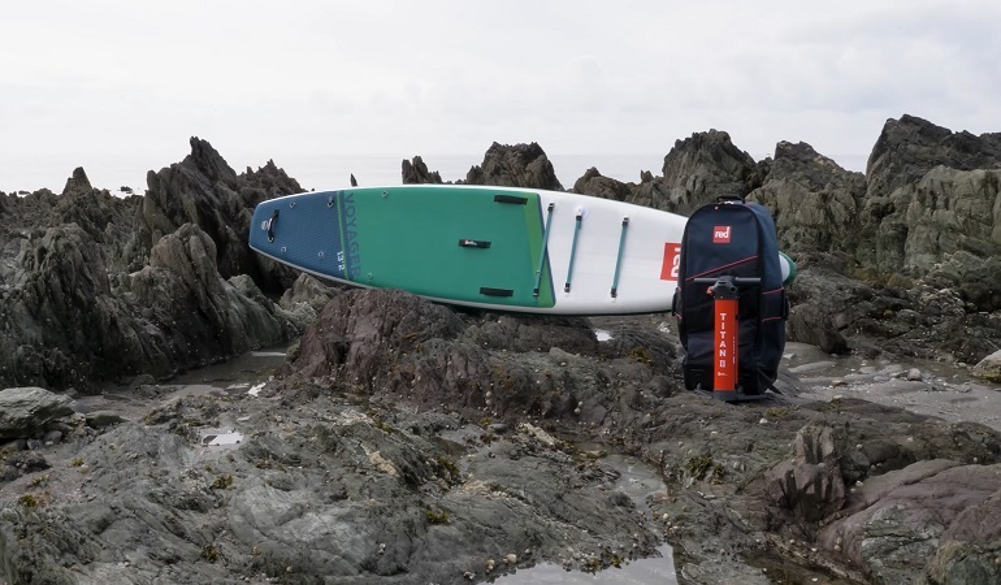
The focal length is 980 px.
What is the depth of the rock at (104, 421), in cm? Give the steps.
Edges: (86, 424), (124, 419)
True size ≈ 30.8 cm
Size in pixels = √((124 - 86)² + (424 - 419)²) = 38 px
Distance = focal length · true size / size in pixels = 980 · 30.8 / 38 = 794.3 cm
